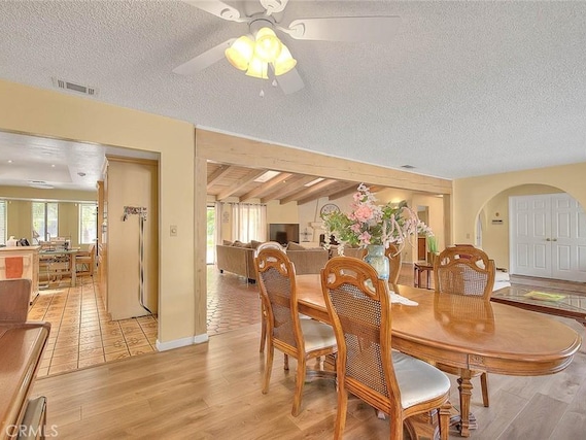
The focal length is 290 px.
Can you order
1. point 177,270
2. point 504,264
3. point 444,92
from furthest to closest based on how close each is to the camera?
point 504,264, point 177,270, point 444,92

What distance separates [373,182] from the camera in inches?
200

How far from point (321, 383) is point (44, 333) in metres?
1.86

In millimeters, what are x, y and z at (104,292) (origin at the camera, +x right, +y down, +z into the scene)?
(-2787, 1062, 4148)

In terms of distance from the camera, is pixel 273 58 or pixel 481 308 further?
pixel 481 308

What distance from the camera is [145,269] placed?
12.7 ft

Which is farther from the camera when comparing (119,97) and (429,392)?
(119,97)

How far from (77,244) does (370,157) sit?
8.71 meters

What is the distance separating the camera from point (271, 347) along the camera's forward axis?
214cm

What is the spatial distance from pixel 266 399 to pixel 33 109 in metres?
2.86

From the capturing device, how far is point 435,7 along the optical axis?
1.46 metres

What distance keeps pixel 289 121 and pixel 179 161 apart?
1.23 m

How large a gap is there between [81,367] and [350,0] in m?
3.34

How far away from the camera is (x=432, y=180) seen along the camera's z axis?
6.16 m

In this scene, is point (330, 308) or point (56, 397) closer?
point (330, 308)

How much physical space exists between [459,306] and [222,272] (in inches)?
260

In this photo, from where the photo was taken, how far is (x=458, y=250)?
2.26 metres

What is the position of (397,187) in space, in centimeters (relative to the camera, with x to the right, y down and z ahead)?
(198, -63, 550)

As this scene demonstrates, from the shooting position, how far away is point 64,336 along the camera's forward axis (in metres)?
3.13

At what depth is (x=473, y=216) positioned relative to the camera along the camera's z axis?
6.33m

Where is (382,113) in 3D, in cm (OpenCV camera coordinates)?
(88, -105, 285)

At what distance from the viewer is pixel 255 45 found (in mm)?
1361

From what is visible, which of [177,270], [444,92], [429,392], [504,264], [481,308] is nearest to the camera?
[429,392]
